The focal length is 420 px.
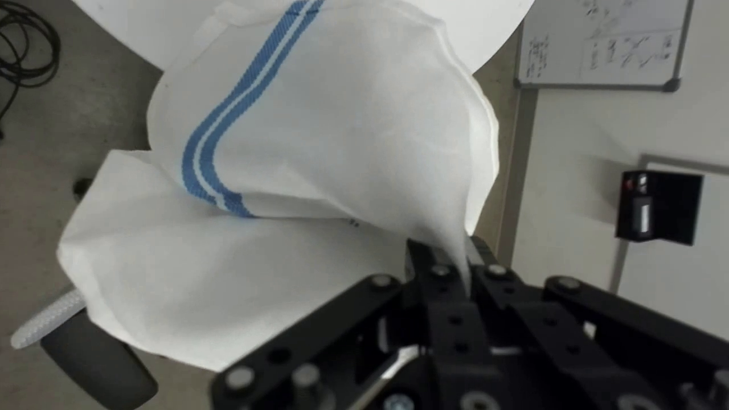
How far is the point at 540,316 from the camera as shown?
0.329 feet

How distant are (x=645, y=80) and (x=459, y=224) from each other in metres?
1.661

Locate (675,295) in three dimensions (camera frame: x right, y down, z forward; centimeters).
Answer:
(118.1, 34.4, 159.3)

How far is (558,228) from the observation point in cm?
202.1

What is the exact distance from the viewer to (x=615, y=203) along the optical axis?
1.772 metres

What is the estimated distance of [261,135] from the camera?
170 millimetres

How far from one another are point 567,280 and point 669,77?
1.629 meters

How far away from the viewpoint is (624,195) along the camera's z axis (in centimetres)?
165.9

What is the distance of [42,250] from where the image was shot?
1228 mm

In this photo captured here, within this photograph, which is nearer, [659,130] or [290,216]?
[290,216]

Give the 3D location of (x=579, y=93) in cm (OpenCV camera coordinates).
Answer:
(93.5, -49.2, 182.4)

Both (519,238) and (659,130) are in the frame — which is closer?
(659,130)

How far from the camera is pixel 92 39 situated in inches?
44.87

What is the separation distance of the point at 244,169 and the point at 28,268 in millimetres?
1424

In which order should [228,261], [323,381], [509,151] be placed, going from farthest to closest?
[509,151] → [228,261] → [323,381]

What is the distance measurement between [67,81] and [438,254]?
1347 mm

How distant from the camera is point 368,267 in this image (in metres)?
0.183

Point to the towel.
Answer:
[365, 125]
